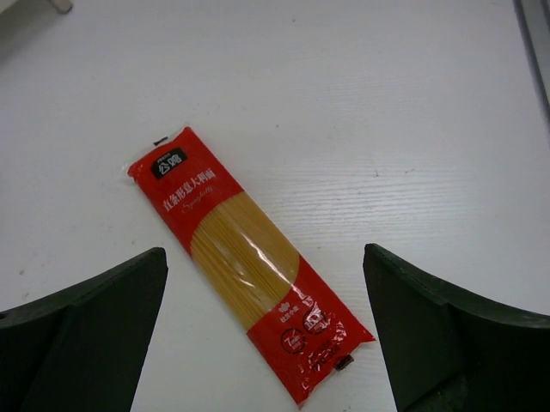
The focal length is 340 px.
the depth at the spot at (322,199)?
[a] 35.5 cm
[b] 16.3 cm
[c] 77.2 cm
a

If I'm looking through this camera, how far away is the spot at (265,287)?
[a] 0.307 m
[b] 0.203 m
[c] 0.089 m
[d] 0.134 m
a

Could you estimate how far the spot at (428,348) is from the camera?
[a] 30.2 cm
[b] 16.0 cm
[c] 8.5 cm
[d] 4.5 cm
c

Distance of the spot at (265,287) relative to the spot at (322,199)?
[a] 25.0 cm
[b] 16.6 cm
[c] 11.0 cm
c

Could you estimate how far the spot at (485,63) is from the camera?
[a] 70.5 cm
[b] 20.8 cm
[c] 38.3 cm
c

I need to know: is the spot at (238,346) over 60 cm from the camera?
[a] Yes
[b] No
b

